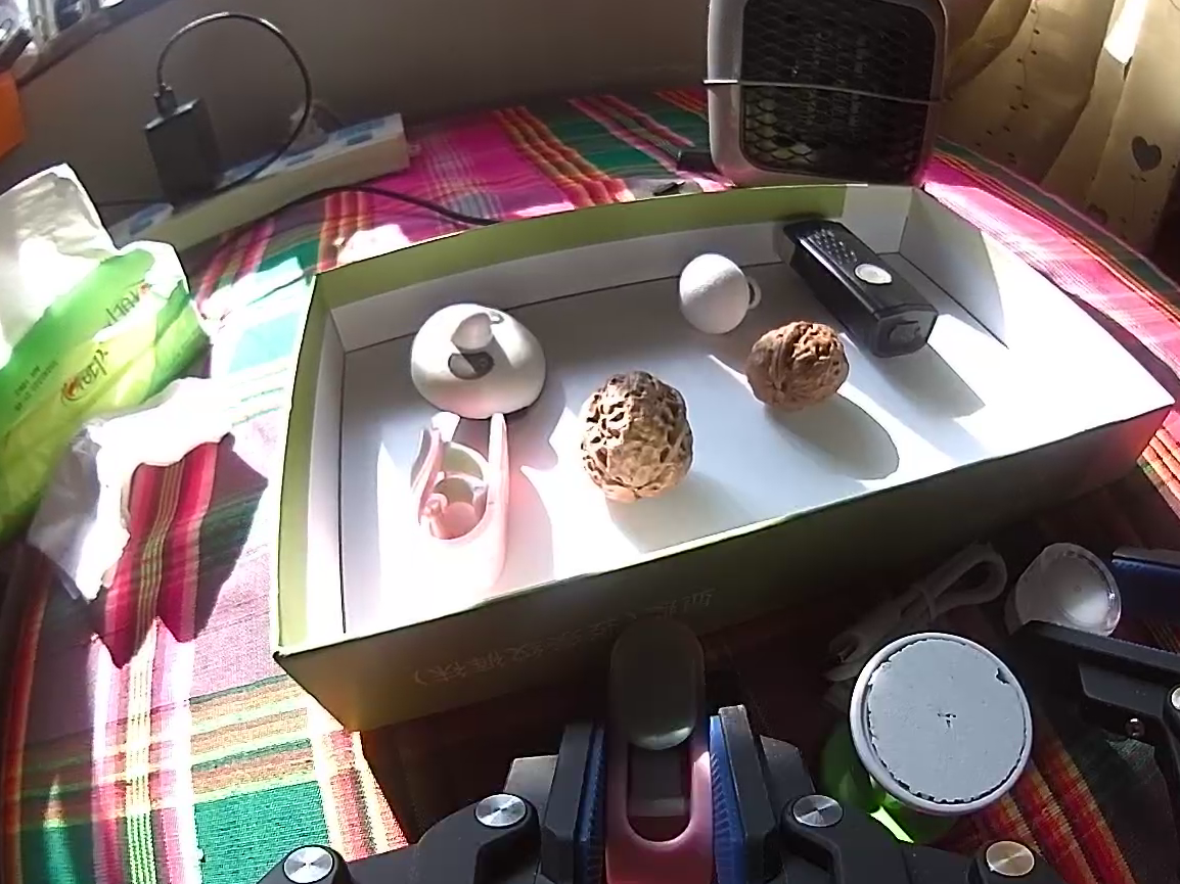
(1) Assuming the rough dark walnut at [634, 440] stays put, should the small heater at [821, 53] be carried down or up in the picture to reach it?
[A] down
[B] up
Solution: [A]
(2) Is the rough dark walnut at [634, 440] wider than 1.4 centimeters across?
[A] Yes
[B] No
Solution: [A]
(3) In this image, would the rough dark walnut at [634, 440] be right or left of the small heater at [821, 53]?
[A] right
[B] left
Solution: [B]
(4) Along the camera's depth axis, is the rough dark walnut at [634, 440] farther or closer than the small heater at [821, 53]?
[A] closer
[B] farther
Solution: [A]
